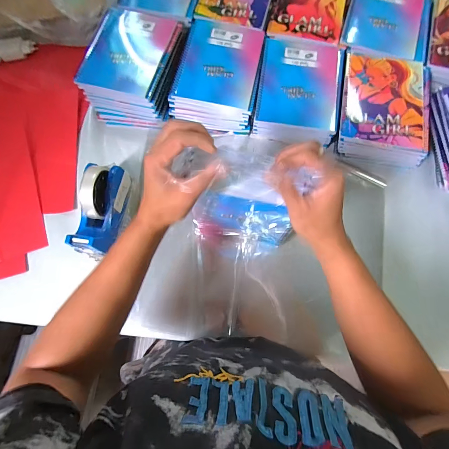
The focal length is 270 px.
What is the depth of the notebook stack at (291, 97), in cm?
54.8
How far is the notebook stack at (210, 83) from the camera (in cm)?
56.1
